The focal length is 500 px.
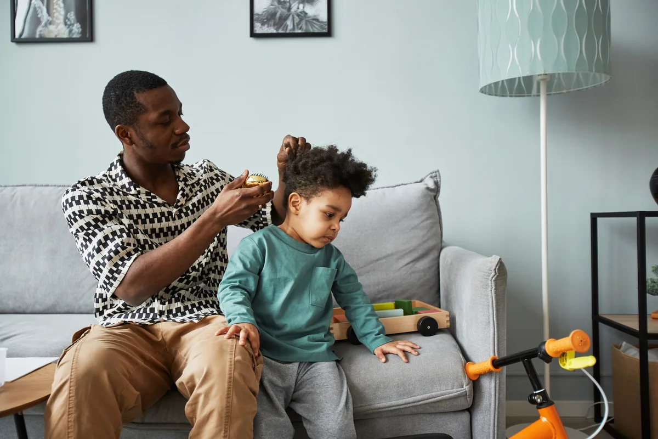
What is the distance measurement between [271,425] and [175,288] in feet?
1.48

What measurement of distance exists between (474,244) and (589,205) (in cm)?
48

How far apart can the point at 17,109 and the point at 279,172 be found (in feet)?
4.51

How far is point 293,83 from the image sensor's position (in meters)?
2.06

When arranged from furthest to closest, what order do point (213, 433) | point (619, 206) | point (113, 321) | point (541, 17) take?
point (619, 206) > point (541, 17) > point (113, 321) > point (213, 433)

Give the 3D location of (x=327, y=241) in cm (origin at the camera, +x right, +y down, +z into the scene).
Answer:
(0, 6, 128)

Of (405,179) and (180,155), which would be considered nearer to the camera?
(180,155)

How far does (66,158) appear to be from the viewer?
2.09 metres

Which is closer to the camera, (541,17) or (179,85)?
(541,17)

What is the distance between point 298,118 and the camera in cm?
206

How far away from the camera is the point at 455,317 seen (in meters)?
1.45

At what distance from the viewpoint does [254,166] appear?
2074mm

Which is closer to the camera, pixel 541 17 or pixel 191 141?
pixel 541 17

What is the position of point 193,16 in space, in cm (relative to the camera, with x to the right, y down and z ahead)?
(-56, -83, 205)

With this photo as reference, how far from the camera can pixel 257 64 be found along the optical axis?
2.06 m

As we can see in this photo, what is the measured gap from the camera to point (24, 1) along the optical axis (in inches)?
82.3

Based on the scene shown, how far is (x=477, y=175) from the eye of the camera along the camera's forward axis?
2035 millimetres

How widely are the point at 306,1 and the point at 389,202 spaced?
92 cm

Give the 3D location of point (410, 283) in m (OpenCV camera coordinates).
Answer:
(0.28, 0.22, 1.69)

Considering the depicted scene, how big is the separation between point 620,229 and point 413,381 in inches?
51.1

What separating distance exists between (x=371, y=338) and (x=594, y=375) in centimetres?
114

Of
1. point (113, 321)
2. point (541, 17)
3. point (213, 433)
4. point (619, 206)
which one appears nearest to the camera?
point (213, 433)

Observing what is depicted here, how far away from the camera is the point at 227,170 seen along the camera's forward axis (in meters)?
2.08
